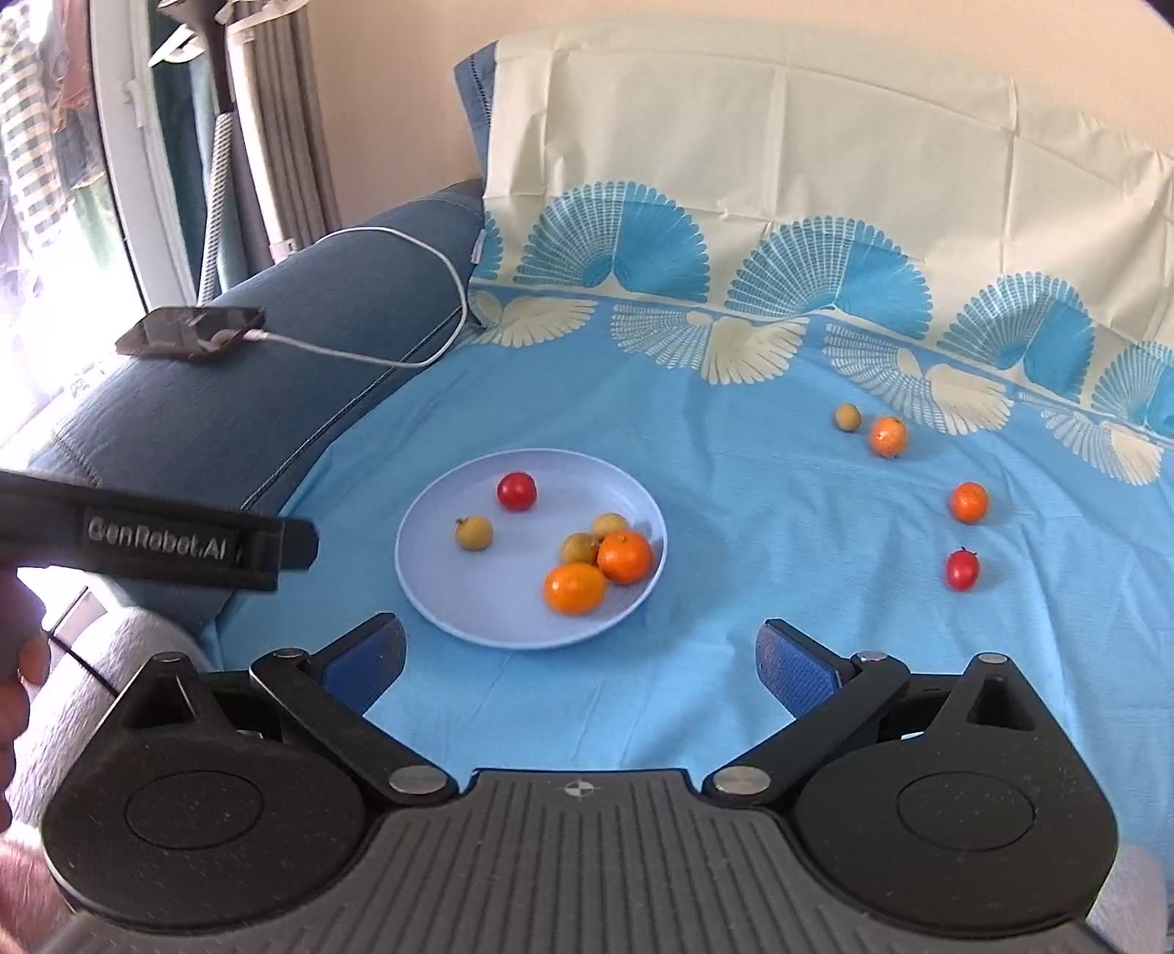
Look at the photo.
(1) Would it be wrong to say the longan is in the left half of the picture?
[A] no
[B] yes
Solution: B
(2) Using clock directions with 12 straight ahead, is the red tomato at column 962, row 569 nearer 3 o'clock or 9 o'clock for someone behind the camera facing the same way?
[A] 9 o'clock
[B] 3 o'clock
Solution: B
